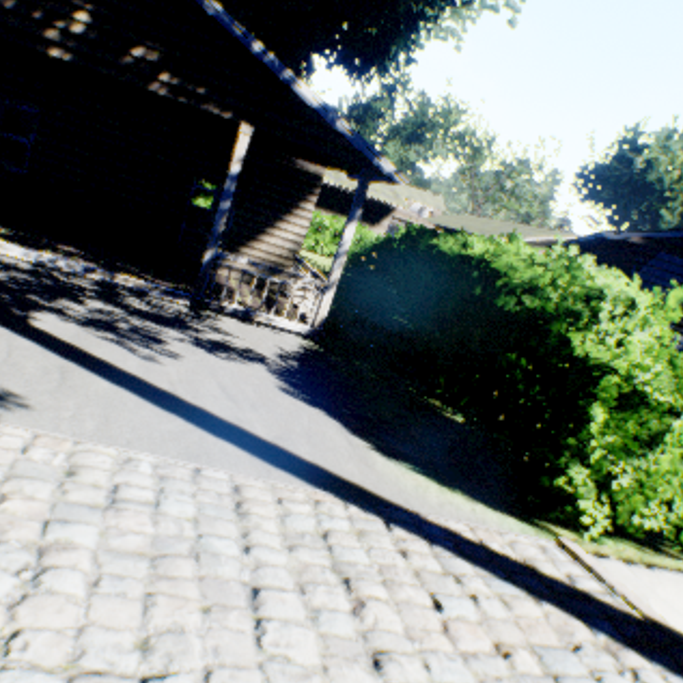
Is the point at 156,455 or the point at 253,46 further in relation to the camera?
the point at 253,46

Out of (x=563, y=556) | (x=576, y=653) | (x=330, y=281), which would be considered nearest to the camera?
(x=576, y=653)

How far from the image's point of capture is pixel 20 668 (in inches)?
130

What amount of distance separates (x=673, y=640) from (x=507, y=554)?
1529 mm

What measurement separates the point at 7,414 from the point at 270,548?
9.04 ft

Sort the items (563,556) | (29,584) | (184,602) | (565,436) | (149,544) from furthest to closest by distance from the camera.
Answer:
(565,436), (563,556), (149,544), (184,602), (29,584)

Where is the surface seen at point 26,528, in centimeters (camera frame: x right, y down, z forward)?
(-202, 121, 440)

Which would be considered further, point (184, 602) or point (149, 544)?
point (149, 544)

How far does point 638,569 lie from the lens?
7195 millimetres

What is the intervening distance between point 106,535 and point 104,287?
8.73 meters

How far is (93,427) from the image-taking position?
21.1 feet

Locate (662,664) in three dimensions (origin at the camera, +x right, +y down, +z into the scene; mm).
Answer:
(2528, 2558, 5435)

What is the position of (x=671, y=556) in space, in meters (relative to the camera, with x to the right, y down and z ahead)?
(3.92, 2.58, 8.23)

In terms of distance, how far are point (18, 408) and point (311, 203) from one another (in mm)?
13143

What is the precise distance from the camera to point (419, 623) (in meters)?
4.83

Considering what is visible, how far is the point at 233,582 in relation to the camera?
4.55m

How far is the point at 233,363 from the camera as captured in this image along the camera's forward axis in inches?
408

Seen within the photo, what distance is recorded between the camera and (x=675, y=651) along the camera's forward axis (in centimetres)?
572

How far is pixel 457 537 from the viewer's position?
21.9 feet

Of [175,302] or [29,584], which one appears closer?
[29,584]

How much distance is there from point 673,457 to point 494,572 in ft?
9.30

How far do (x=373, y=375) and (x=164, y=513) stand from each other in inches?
306

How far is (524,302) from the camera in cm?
826
